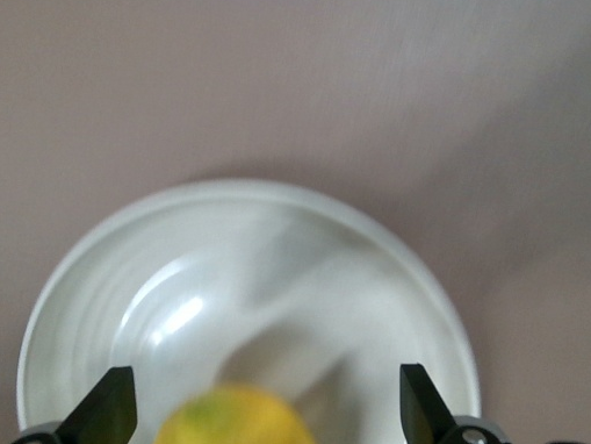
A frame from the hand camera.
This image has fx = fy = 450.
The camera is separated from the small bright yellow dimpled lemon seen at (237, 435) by 174 mm.
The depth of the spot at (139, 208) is 190 mm.
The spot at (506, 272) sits 200 mm from the camera.
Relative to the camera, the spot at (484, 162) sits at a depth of 192 mm.
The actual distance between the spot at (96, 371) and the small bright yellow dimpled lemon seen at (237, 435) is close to 82 mm.
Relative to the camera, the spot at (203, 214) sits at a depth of 191 mm.
